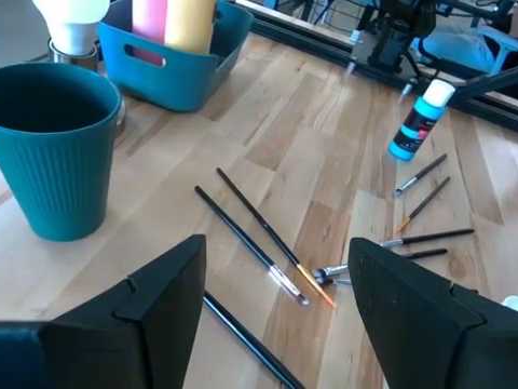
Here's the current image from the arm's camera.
Prompt: If this photo were rotated 90 degrees counterclockwise, would the dark teal cup end up above or below the blue paint bottle at column 424, row 115?
Response: Below

Prompt: Hit the dark teal cup from its right side, as seen in the image: would it move toward the picture's middle?
Response: No

Prompt: The white light bulb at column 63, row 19 is not as close as the blue paint bottle at column 424, row 115 to which side edge of the photo, right or left?
Response: Right

Prompt: Is the right half of the image free of the white light bulb?
Response: Yes

